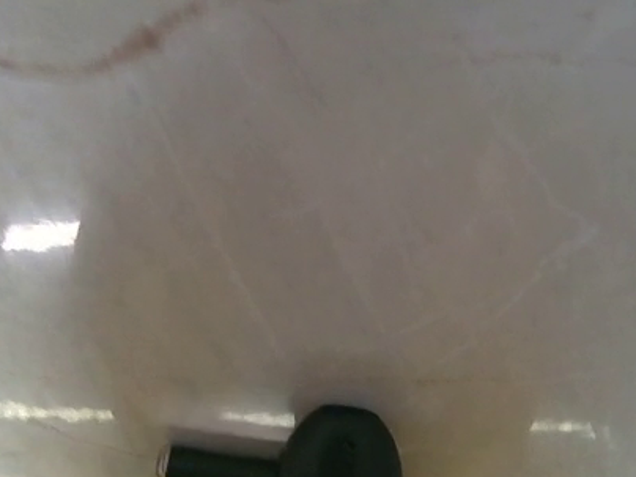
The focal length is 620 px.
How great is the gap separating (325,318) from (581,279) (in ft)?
0.09

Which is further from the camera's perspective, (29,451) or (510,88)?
(29,451)

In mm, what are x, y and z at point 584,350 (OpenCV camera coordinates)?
(31, 13, 74)

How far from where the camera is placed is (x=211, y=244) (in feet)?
0.22

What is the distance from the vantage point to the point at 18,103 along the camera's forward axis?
0.06 metres

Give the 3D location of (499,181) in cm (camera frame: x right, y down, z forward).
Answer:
(1.8, -0.6, 6.4)

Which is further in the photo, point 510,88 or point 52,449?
point 52,449

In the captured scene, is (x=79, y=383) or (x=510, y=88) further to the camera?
(x=79, y=383)

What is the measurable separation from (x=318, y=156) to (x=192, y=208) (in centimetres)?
1.5

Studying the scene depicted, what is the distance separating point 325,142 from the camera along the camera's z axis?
0.204 ft

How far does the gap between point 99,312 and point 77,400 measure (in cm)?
1.7

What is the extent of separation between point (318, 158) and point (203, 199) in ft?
0.04

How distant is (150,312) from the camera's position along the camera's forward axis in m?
0.07

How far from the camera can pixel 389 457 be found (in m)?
0.07

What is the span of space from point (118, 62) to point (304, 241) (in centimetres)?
2.6

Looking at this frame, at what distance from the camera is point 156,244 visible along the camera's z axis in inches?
2.69

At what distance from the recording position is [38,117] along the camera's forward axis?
61mm

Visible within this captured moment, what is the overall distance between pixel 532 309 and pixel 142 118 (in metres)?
0.05

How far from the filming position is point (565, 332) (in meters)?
0.07

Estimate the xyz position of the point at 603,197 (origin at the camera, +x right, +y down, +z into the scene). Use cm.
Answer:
(2.8, -0.4, 6.5)

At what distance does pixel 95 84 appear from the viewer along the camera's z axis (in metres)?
0.06
